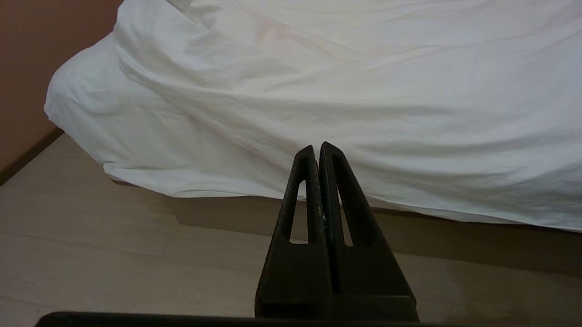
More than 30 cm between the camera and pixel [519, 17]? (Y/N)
Y.
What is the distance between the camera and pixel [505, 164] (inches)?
Approx. 16.8 in.
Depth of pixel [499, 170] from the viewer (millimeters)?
Approx. 429 mm.
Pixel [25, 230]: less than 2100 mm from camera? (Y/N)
Y.
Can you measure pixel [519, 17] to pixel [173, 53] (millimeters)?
Approx. 678 mm.
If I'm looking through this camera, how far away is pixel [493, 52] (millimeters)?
Approx. 466 mm.
